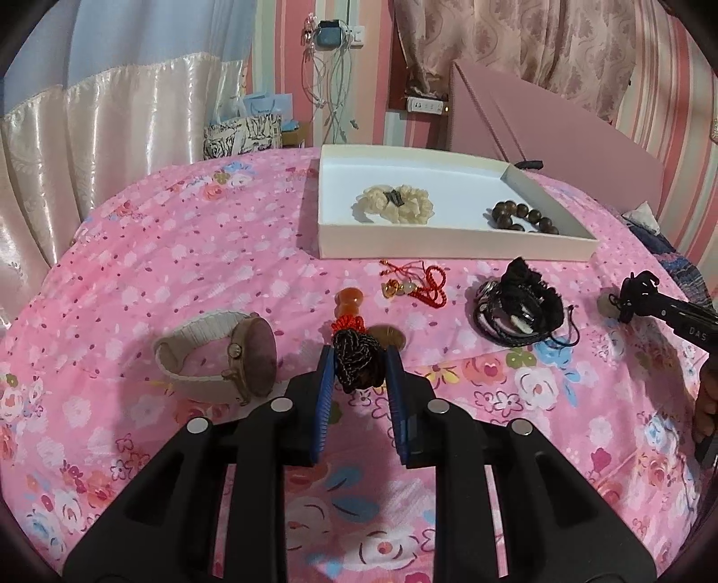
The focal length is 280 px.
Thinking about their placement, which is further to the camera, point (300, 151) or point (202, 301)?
point (300, 151)

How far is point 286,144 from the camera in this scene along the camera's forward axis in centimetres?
76.3

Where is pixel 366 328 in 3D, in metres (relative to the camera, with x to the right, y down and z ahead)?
(0.005, 0.028, 0.178)

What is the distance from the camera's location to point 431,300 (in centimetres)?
19.7

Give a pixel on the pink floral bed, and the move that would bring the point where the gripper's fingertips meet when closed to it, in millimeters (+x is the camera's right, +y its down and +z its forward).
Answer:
(178, 250), offset (-169, -68, 89)

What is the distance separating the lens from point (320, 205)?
0.776 feet

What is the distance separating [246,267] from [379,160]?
28.0 cm

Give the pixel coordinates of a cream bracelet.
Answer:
[394, 203]

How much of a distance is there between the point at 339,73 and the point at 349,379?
3.640ft

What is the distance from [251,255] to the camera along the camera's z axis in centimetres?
22.5

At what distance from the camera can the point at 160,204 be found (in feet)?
0.915

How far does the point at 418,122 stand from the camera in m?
0.985

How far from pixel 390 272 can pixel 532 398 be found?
0.466 feet

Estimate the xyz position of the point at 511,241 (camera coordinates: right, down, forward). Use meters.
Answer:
(0.143, -0.041, 0.231)

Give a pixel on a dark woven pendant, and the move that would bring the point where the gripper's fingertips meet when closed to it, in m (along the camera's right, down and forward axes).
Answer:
(356,361), offset (-0.001, -0.001, -0.011)

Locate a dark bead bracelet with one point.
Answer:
[523,215]

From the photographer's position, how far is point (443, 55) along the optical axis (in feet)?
2.558

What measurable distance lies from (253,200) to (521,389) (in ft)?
1.044

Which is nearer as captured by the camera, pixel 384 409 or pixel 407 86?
pixel 384 409

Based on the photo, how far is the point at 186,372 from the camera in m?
0.141

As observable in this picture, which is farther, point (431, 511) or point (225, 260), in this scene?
point (225, 260)
